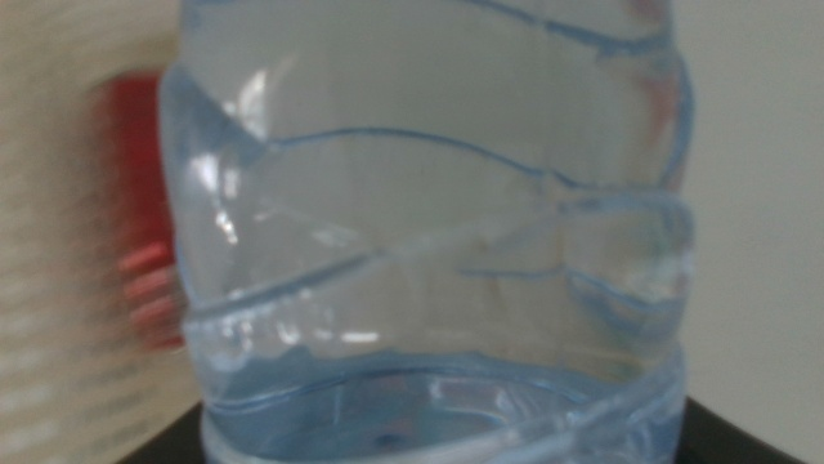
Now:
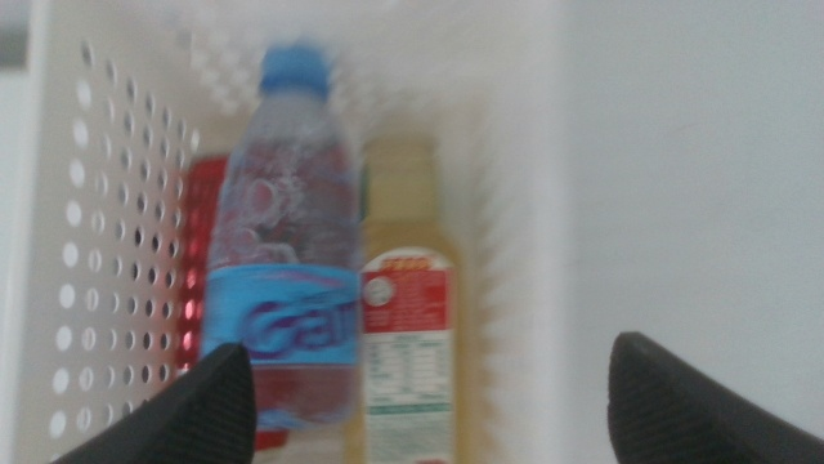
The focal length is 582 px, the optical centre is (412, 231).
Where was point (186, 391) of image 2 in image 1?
on the gripper
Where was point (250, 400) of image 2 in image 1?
on the gripper
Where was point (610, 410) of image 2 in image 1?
on the gripper
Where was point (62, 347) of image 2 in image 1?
out of view
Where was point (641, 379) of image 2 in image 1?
on the gripper
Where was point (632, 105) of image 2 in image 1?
out of view
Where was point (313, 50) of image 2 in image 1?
out of view
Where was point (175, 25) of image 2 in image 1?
out of view
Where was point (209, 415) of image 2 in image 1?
on the gripper
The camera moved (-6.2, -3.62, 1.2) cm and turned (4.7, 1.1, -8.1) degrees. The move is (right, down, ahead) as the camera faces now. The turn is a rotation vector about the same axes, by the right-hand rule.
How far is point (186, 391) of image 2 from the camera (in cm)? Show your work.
Match in image 1: it moves with the camera, so can't triangulate
Estimated depth ≈ 9.6 cm
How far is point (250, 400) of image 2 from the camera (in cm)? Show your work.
Match in image 1: it moves with the camera, so can't triangulate
Estimated depth ≈ 11.7 cm
